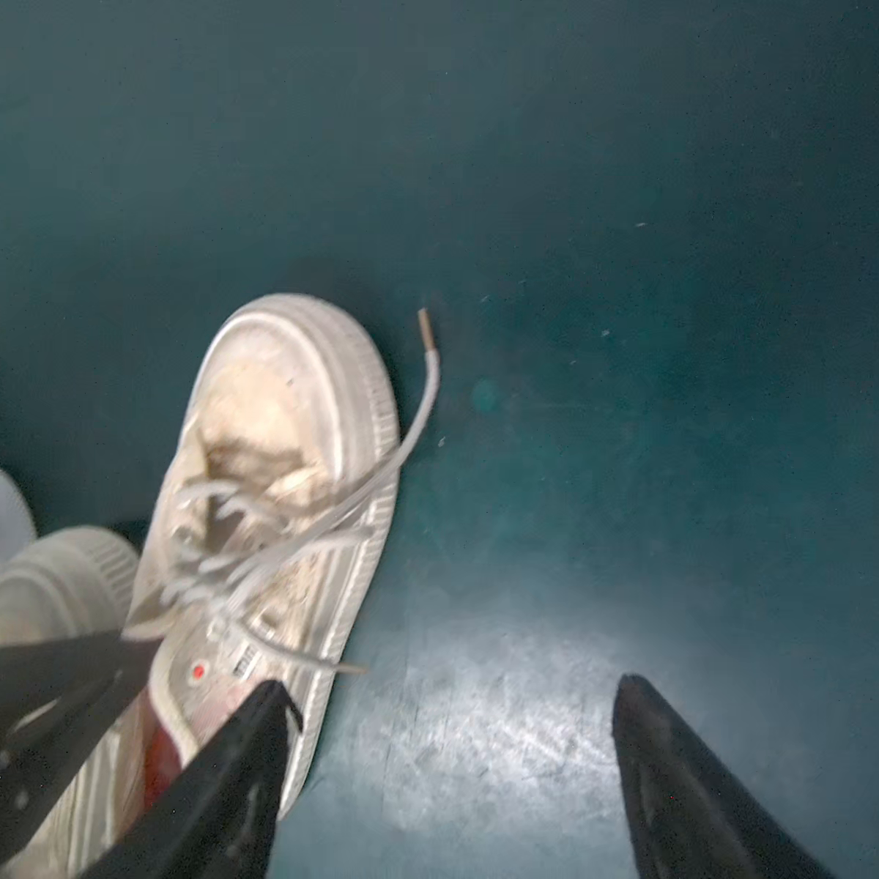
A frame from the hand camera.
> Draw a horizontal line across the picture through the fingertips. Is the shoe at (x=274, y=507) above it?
yes
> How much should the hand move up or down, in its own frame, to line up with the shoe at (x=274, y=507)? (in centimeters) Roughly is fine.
down: 3
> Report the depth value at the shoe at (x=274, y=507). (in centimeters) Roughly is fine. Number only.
21
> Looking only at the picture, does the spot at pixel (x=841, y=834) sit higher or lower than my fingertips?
lower
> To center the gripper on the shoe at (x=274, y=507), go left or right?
left
